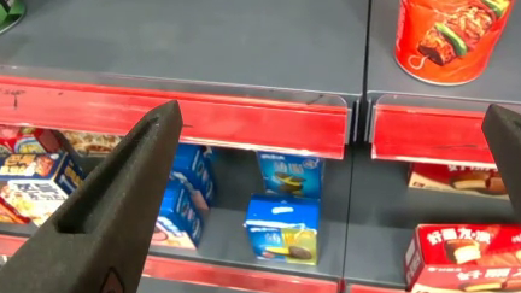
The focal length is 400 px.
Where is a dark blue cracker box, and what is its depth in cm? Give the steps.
Position in the image: (282, 217)
Endpoints: (244, 226), (318, 232)
Size in the image = √((318 − 244)² + (232 − 226)²) = 74 px
Physical size ≈ 9.3 cm
Distance from the camera = focal length × physical size ÷ size in the image = 400 × 9.3 ÷ 74 = 50.3 cm
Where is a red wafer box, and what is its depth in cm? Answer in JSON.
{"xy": [466, 258], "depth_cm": 48.6}
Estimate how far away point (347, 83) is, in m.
0.28
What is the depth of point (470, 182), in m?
0.61
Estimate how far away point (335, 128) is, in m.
0.28
